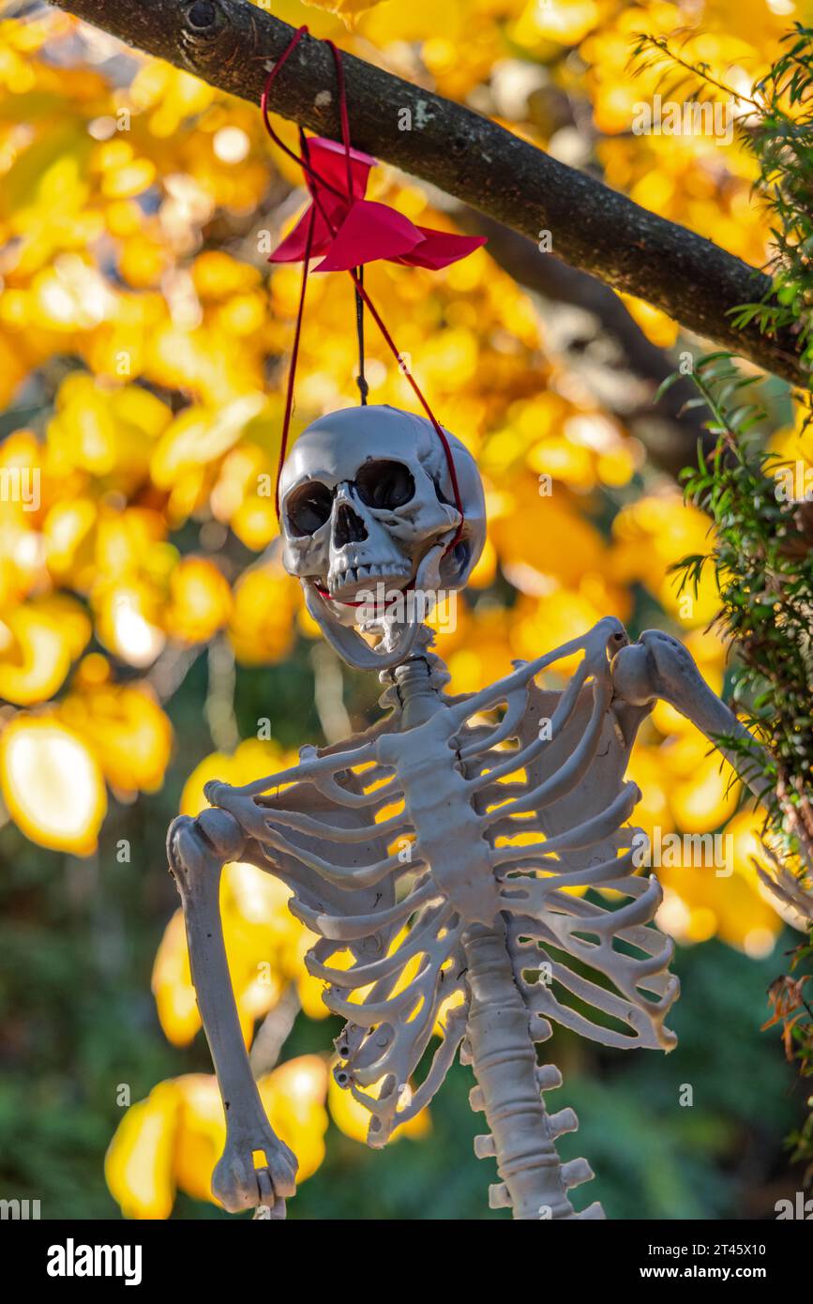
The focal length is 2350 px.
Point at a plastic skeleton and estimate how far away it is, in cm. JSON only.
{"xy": [442, 838], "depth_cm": 121.0}
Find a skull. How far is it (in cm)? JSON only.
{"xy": [377, 524], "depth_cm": 123.8}
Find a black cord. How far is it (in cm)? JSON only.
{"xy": [360, 334], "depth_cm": 132.1}
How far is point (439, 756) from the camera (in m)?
1.224
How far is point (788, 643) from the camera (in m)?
1.101
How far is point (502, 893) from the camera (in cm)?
122.1
